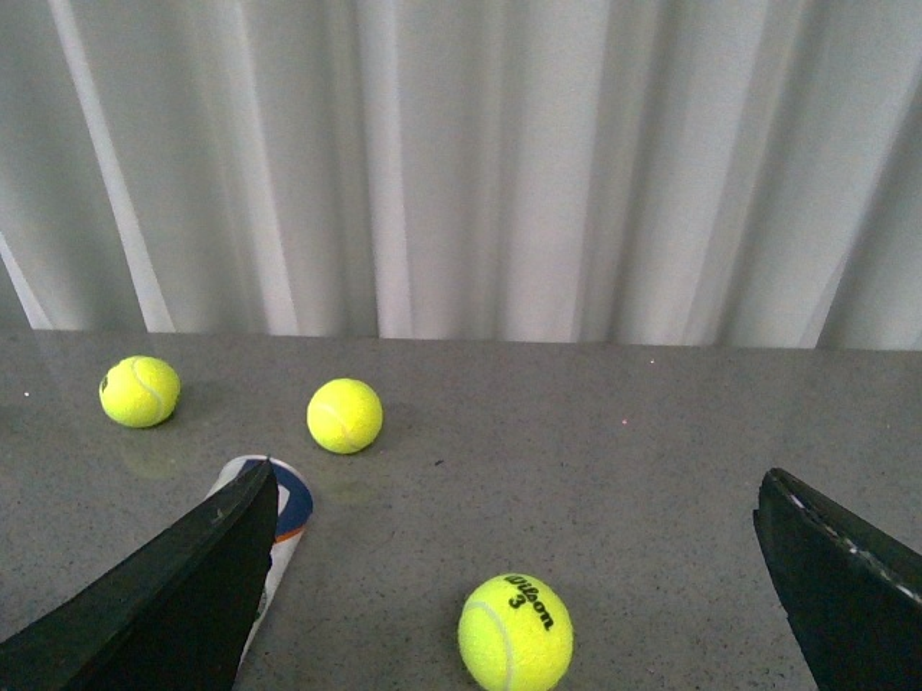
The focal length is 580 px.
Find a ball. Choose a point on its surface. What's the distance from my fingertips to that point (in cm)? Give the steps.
Where the fingertips would meet: pixel (506, 481), depth ≈ 10.0 cm
Ball: pixel (513, 631), depth ≈ 32.1 cm
Forward = object depth - fingertip depth = 32.1 - 10.0 = 22.1 cm
Right of the fingertips ≈ 2.1 cm
Down from the fingertips ≈ 13.4 cm
Distance = sqrt(forward^2 + right^2 + down^2) = sqrt(22.1^2 + 2.1^2 + 13.4^2) = 25.9 cm
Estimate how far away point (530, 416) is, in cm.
58.6
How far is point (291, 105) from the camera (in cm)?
58.1
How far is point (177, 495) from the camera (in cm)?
47.9
